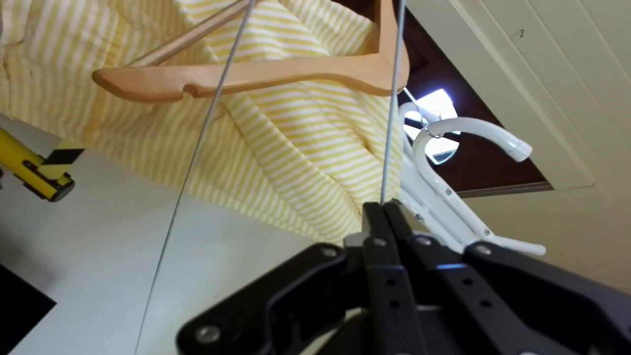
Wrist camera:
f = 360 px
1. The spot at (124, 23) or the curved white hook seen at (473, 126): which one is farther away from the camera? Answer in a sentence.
Between the curved white hook seen at (473, 126) and the spot at (124, 23), the one that lies farther from the camera is the curved white hook seen at (473, 126).
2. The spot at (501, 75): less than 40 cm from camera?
No
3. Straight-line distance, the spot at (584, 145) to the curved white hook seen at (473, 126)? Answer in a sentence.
The segment joining the spot at (584, 145) and the curved white hook seen at (473, 126) has a length of 92.8 cm.
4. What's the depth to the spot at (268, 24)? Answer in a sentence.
Along the camera's viewing axis, the spot at (268, 24) is 30.7 cm out.
